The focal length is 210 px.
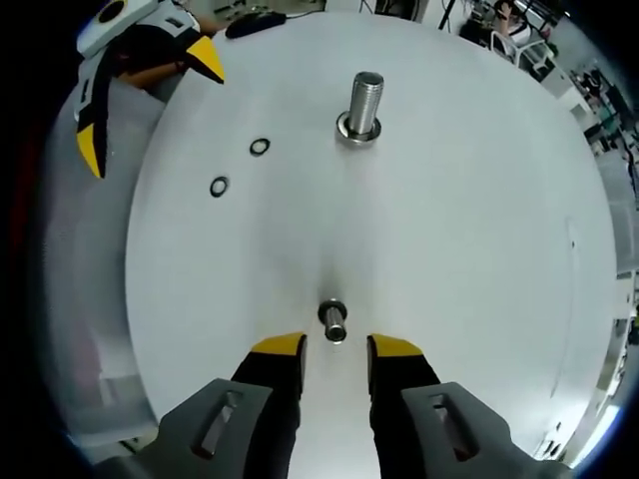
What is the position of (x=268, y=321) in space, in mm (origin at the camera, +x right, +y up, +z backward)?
(-42, -56, -141)

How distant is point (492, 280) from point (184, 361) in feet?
0.926

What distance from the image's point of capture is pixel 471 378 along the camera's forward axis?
0.425 feet

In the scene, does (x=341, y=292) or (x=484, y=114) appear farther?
(x=484, y=114)

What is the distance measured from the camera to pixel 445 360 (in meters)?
0.134

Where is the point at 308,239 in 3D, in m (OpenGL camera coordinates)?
(-0.013, 0.003, -0.151)

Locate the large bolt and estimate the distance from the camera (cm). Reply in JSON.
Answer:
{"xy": [363, 105], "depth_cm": 11.8}

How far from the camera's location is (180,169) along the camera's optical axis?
163 millimetres

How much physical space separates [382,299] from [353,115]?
0.440ft

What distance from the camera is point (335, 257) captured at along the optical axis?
148 mm

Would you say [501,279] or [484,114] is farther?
[484,114]

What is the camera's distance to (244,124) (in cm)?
16.9

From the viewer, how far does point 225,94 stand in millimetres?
179

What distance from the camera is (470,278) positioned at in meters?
0.145

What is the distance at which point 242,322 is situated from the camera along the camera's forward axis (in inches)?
5.55

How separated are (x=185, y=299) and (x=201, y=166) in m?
0.120

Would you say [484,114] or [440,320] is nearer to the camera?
[440,320]

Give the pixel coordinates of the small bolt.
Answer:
(332,318)
